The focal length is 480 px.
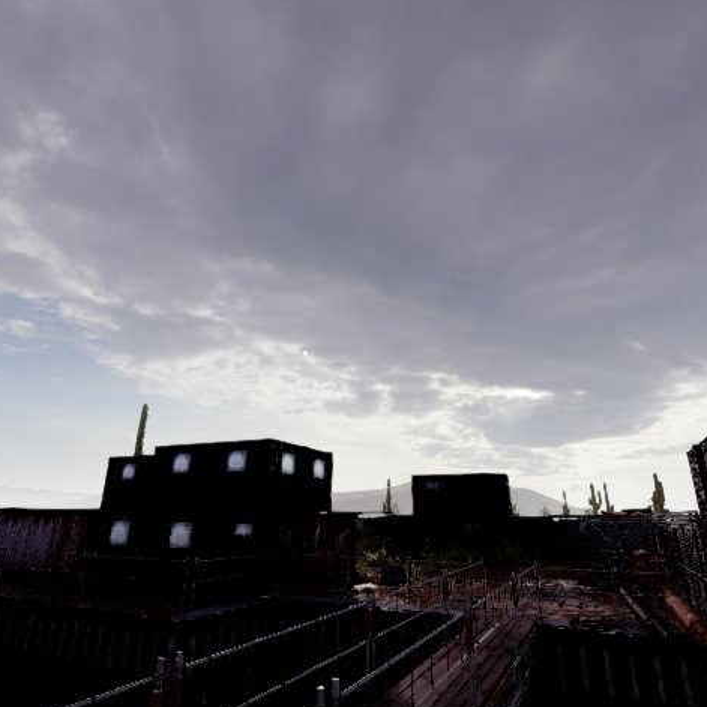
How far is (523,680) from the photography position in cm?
948

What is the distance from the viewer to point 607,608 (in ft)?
44.8

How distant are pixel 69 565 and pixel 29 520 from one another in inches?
130

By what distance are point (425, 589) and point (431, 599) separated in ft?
9.70

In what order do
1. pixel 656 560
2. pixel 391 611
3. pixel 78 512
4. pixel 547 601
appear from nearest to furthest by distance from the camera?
pixel 391 611 → pixel 547 601 → pixel 656 560 → pixel 78 512

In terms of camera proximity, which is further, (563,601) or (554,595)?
(554,595)

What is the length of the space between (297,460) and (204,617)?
25.8 feet

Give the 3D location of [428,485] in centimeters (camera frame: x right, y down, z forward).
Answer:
(498, 893, 3214)

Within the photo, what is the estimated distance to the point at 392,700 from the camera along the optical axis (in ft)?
23.0

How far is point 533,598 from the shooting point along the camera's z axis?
1600 cm

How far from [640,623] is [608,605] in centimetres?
244

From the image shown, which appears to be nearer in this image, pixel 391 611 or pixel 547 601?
pixel 391 611

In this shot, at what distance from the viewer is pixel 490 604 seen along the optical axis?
14.8 m

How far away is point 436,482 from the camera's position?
32032mm

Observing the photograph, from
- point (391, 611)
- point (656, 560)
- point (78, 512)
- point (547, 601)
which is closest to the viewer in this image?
point (391, 611)

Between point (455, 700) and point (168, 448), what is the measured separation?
16.4m

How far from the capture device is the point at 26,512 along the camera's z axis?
64.0ft

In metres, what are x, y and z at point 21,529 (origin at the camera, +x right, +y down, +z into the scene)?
(-13.27, 7.10, 19.25)

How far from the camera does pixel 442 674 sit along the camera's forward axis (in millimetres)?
8095

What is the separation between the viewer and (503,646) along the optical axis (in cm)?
987

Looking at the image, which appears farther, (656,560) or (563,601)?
(656,560)

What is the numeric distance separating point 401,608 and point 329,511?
26.0 ft

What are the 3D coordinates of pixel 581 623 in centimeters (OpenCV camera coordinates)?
(566, 676, 1207)
